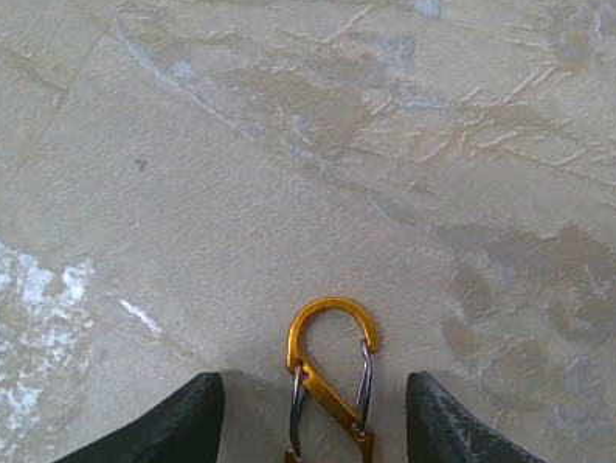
### From this vantage point, how far off is point (613, 271)? Reply in plain English.
Estimated at 15.3 centimeters.

### What is the distance between the camera and point (90, 317)? Reply in plain English.
Depth: 15.7 centimeters.

### Where along the depth axis is point (461, 190), counting from the camera? Reply in plain English.
15.8 centimeters.

### How much distance lies between point (269, 328) and point (613, 271), point to point? Reply in plain English.
It's about 9.1 centimeters.

